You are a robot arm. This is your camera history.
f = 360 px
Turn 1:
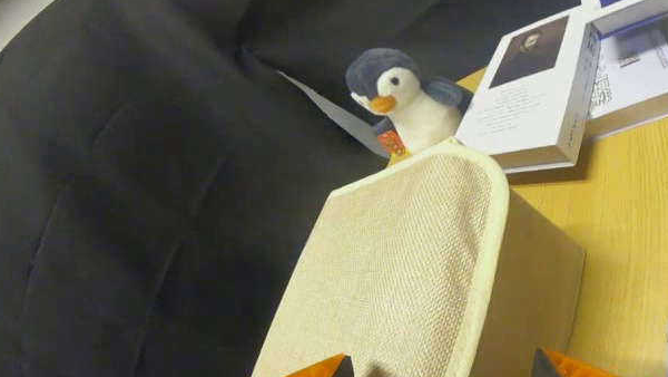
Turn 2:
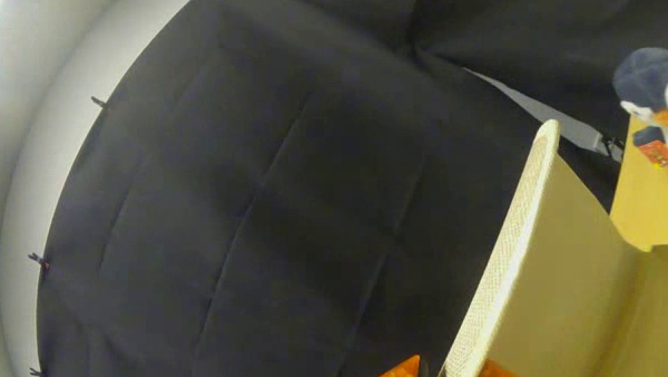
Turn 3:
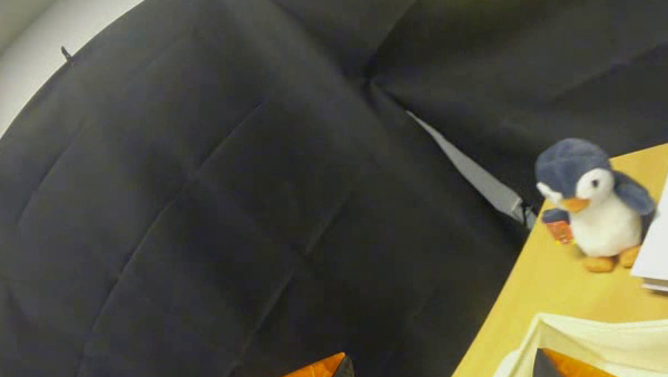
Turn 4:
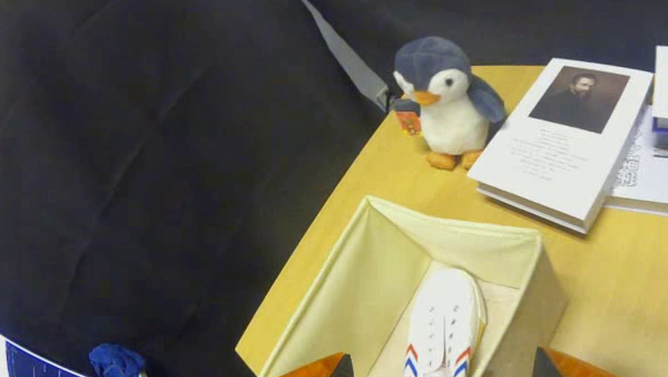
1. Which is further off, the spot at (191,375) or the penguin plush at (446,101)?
The spot at (191,375).
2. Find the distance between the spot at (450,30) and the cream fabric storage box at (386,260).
25.4 inches.
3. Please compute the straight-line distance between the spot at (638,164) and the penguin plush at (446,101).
10.7 inches.
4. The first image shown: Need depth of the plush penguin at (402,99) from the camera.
19.2 inches.
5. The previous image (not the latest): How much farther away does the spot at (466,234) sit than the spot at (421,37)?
9.4 inches.
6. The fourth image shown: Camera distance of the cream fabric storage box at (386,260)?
16.5 inches.
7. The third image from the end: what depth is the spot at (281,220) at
36.9 inches.
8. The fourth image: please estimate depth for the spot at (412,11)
30.5 inches.
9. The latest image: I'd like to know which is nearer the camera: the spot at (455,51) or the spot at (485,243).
The spot at (485,243).
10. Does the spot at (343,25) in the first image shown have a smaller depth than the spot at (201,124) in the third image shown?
Yes.
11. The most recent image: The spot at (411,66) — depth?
17.6 inches.
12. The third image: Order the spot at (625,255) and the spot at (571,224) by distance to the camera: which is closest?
The spot at (625,255).
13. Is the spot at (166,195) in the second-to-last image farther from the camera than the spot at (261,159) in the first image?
No.
